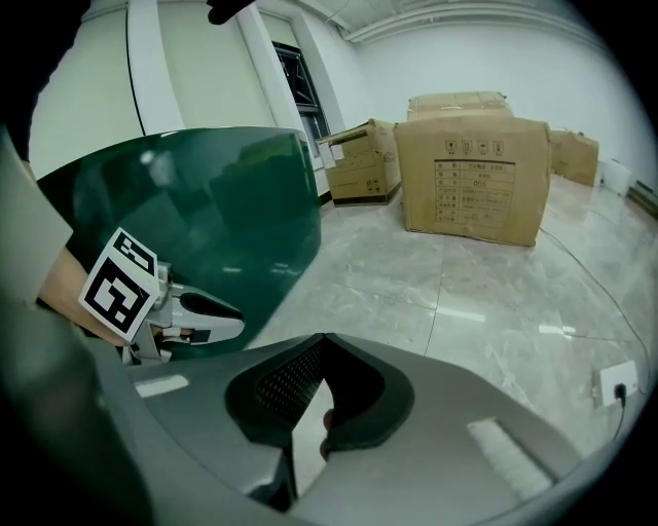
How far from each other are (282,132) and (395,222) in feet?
2.11

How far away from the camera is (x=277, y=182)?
426 millimetres

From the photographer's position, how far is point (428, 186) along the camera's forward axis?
1.578 ft

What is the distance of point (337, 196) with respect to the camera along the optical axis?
1179 millimetres

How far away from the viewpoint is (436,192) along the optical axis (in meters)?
0.47

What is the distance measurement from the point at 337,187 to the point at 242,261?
98.7 cm

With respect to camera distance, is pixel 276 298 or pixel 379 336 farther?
pixel 276 298

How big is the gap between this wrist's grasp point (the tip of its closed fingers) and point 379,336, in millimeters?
306

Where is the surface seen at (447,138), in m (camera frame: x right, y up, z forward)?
(0.385, 0.390, 0.340)

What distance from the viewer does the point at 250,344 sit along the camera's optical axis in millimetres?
424

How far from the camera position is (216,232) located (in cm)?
29.5

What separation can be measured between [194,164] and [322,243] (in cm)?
63.8

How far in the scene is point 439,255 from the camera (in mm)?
484

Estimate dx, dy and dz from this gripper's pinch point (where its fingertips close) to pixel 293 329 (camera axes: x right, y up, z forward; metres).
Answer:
(-0.088, -0.149, 0.332)

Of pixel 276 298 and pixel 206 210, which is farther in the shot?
pixel 276 298

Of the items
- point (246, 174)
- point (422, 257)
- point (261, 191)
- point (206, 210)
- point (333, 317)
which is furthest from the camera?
point (422, 257)

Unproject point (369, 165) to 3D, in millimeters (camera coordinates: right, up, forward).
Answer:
(275, 600, 872)

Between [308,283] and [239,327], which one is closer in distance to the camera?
[239,327]

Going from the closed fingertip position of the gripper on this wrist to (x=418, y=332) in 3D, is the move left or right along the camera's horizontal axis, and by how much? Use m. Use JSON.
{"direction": "right", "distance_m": 0.228}

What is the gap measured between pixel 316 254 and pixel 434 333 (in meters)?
0.55

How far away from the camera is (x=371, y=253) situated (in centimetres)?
61.6

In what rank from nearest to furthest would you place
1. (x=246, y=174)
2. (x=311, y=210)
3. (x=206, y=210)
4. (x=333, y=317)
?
(x=206, y=210) < (x=246, y=174) < (x=333, y=317) < (x=311, y=210)

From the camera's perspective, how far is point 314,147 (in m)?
1.65

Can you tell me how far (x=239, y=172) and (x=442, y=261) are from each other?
2.138 ft

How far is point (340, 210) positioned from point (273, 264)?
2.721 feet

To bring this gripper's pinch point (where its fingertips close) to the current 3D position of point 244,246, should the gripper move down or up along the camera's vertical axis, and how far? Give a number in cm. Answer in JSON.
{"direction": "up", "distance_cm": 9.2}

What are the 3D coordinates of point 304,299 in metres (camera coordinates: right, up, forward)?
(-0.071, -0.130, 0.525)
